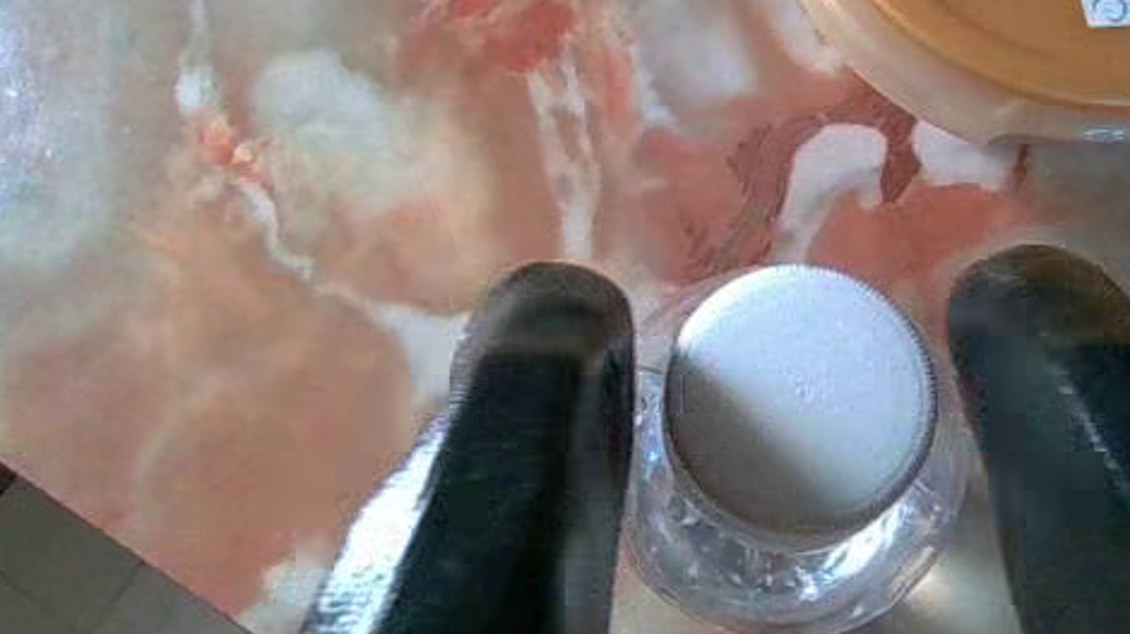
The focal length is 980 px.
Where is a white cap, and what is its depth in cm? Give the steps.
Location: (801, 402)
Endpoints: (664, 402), (934, 402)
Size in pixels = 934 − 664 = 270 px
Real size ≈ 2.7 cm
Distance = focal length × real size ÷ size in pixels = 980 × 2.7 ÷ 270 = 9.8 cm
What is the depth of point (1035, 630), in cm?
8.3
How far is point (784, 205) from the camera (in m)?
0.242
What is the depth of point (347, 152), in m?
0.249
